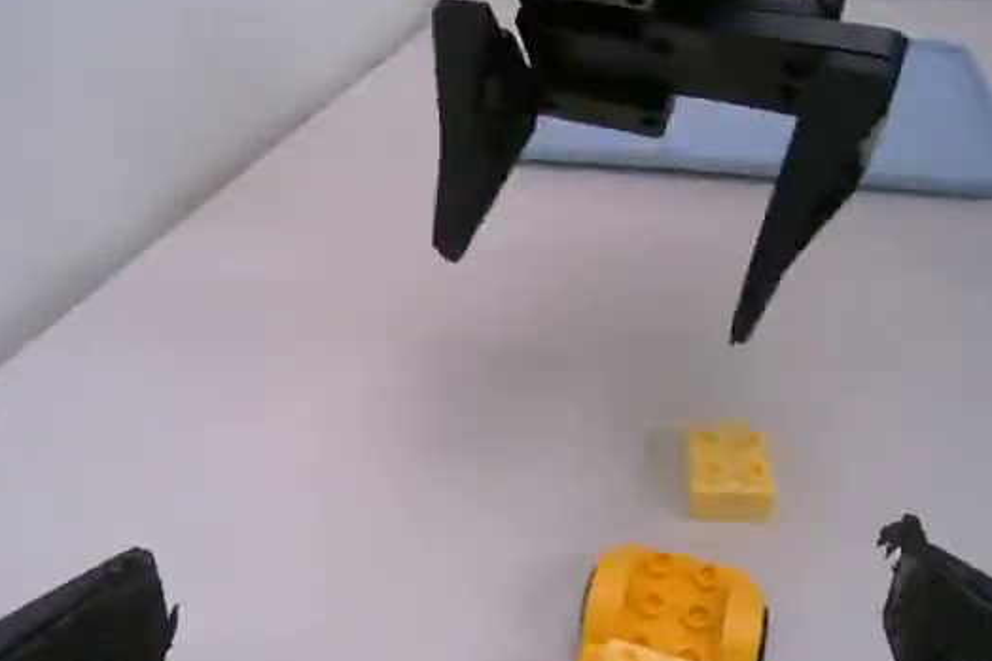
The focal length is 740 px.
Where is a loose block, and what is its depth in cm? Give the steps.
Position in the image: (733, 474)
Opposite edges: (727, 422), (733, 521)
Span in pixels = √((733 − 727)² + (521 − 422)²) = 99 px
Physical span ≈ 4.1 cm
Distance from the camera = focal length × physical span ÷ span in pixels = 740 × 4.1 ÷ 99 = 30.6 cm
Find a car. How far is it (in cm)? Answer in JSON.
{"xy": [676, 601], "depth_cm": 24.8}
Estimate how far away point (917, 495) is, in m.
0.301
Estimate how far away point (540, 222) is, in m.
0.491
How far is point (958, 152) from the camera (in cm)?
50.5
